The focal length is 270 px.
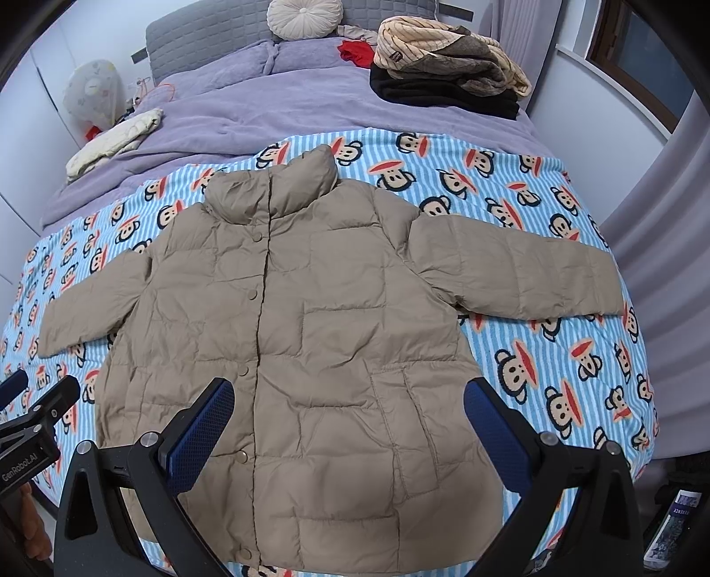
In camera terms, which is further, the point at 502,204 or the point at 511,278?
the point at 502,204

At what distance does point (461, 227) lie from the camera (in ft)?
1.22

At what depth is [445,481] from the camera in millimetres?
233

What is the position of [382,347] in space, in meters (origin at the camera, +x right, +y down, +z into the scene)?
(0.040, 0.050, 0.305)

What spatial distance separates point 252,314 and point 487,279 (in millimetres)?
314

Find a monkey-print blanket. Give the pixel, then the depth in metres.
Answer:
[564, 355], 0.318 metres

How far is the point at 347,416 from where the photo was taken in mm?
272

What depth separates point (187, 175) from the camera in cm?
48.2

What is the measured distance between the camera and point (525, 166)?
1.519 feet

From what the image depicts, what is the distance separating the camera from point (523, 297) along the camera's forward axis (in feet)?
1.09

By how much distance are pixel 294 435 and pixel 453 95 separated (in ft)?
2.76

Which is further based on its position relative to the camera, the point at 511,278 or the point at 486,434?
the point at 511,278

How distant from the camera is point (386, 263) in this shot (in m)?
0.35

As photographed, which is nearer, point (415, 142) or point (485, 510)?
point (485, 510)

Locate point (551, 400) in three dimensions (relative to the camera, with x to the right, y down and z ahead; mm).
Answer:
(295, 140, 294)

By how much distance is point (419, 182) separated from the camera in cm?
44.1

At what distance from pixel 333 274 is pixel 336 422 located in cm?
18.4

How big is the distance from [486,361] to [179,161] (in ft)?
2.59

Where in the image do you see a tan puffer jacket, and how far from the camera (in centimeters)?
(310, 328), 32.2 centimeters
